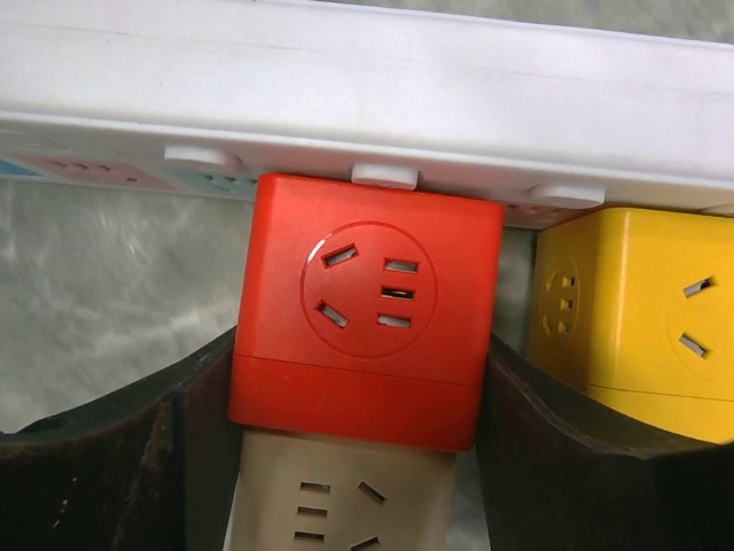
Tell me the distance from the camera to the long white power strip near <368, 91>.
A) 0.034 m
B) 0.057 m
C) 0.094 m
C

Tell me the distance from the camera to the red cube plug near <373, 309>.
A) 0.203 m
B) 0.665 m
C) 0.112 m
D) 0.368 m
C

Tell me the distance from the camera to the yellow cube near <705, 309>.
A) 0.045 m
B) 0.113 m
C) 0.028 m
D) 0.071 m
B

Tell me the distance from the camera to the beige cube near <344, 494>.
A) 0.411 m
B) 0.067 m
C) 0.224 m
D) 0.122 m
D

Tell me the distance from the camera to the spot at <663, 124>.
A) 0.265 m
B) 0.094 m
C) 0.444 m
D) 0.158 m
B

Tell me the distance from the camera to the spot at <651, 367>.
A) 0.220 m
B) 0.113 m
B

